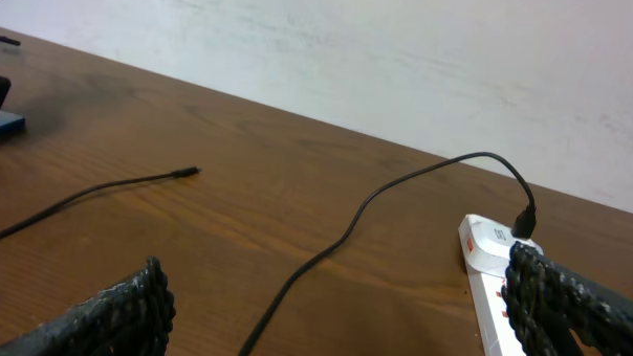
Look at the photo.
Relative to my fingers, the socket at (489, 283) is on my right.
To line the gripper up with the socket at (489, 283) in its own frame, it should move 15 centimeters to the right and 16 centimeters down.
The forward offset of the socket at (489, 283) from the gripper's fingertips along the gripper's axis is 17 centimeters.
